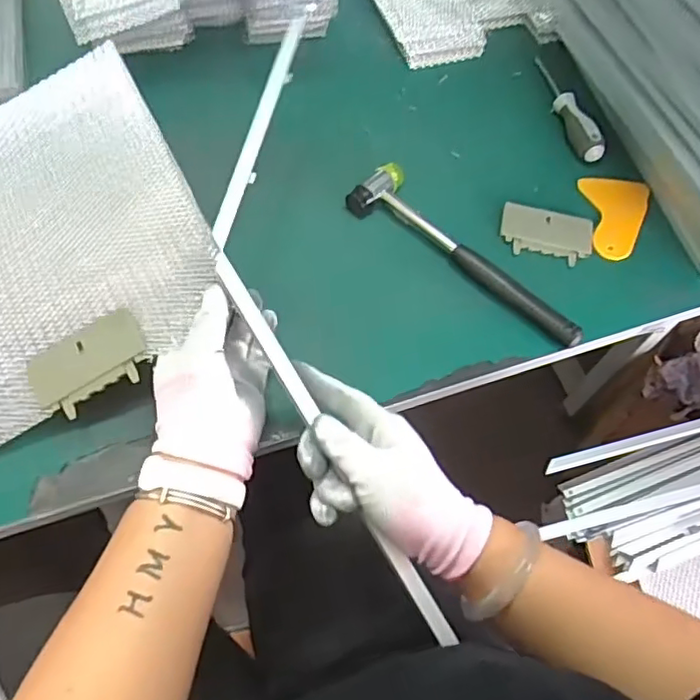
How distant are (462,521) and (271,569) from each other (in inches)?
9.62

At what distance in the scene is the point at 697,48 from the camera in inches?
19.04

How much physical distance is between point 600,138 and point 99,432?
53.4 centimetres

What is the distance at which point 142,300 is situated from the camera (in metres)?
0.468

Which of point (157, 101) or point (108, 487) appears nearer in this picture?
point (108, 487)

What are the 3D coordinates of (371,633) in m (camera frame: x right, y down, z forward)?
(0.017, 0.230, 0.504)

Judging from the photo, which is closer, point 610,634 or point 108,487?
point 610,634

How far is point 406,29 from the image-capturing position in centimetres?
67.9

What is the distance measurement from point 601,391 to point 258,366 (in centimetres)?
90.5

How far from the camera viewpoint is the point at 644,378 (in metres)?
1.057

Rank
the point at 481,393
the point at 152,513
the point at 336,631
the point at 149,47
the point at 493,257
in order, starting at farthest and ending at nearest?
the point at 481,393
the point at 149,47
the point at 493,257
the point at 336,631
the point at 152,513

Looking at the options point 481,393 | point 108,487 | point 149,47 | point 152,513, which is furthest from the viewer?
point 481,393

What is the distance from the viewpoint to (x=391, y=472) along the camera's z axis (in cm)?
40.2

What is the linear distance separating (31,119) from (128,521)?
0.386 m

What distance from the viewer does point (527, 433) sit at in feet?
4.392

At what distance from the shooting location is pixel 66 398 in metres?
0.449

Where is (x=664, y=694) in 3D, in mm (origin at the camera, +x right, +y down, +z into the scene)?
(189, 207, 373)

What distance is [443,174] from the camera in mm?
621

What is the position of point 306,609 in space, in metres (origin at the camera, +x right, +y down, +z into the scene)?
(-0.038, 0.224, 0.537)

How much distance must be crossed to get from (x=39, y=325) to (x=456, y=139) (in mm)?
433

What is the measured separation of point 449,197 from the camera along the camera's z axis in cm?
61.2

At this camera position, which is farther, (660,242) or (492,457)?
(492,457)

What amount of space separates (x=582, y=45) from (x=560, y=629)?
551 mm
